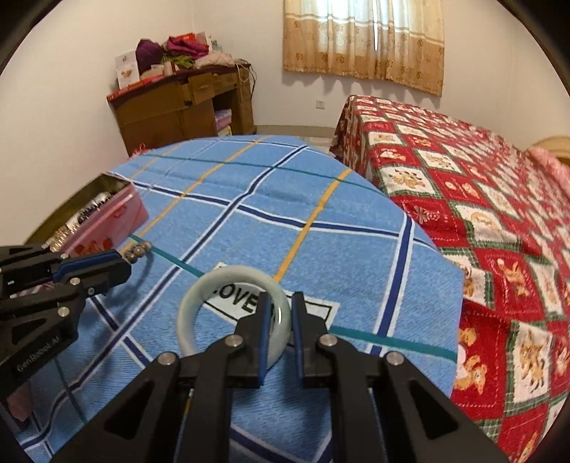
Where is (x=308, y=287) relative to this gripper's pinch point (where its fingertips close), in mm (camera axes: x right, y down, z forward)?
(18, -8, 9)

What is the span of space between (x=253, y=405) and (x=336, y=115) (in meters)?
2.24

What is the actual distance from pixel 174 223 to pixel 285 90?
2088 millimetres

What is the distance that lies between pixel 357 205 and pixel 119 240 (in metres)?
0.24

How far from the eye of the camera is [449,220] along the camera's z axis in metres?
0.18

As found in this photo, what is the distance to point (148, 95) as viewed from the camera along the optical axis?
0.85 m

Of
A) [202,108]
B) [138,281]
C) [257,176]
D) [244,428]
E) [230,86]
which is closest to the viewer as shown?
[244,428]

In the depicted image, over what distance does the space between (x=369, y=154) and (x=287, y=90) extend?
1836mm

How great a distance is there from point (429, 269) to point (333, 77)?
211.8cm

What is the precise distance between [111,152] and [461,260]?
1.64 metres

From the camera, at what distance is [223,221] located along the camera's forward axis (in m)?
0.20

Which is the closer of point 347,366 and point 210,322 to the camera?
point 347,366

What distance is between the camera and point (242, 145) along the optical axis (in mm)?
319

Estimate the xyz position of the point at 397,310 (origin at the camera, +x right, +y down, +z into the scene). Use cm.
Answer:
(6.5, 3.7, 10.2)

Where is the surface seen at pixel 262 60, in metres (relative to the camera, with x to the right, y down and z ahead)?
(-0.152, -1.700, 1.503)

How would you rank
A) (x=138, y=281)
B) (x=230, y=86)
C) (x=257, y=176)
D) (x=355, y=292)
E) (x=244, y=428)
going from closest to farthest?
(x=244, y=428) → (x=355, y=292) → (x=138, y=281) → (x=257, y=176) → (x=230, y=86)

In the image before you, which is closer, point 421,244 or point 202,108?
point 421,244

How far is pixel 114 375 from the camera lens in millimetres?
99

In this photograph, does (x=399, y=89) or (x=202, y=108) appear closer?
(x=202, y=108)

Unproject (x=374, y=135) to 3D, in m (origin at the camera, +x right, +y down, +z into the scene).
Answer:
(0.216, -0.241, 0.416)

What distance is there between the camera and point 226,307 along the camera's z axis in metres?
0.14

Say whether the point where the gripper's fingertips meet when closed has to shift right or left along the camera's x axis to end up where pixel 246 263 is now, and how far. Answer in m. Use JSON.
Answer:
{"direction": "left", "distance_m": 0.026}

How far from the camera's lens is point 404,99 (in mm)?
1480

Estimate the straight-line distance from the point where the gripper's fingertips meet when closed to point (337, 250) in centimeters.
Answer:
5.4

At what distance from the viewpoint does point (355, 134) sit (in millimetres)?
661

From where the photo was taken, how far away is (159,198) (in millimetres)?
244

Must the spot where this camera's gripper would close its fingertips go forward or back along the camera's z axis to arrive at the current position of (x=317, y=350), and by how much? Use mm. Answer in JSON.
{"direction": "back", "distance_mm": 55}
